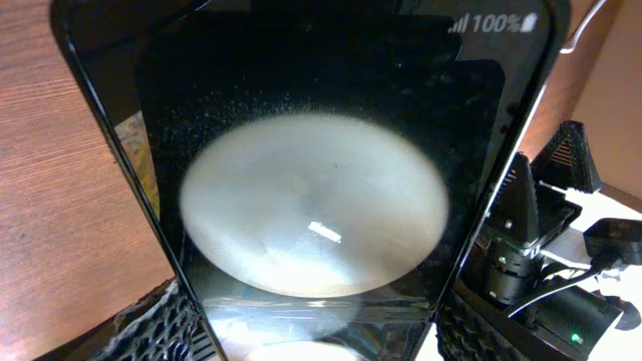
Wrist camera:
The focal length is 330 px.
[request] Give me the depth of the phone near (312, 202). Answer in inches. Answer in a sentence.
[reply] The phone near (312, 202) lies at roughly 2.6 inches from the camera.
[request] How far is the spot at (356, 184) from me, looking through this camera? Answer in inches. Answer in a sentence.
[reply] The distance between the lens and the spot at (356, 184) is 2.5 inches.
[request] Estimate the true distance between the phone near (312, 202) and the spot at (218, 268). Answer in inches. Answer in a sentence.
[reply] The estimated distance from the spot at (218, 268) to the phone near (312, 202) is 1.2 inches.
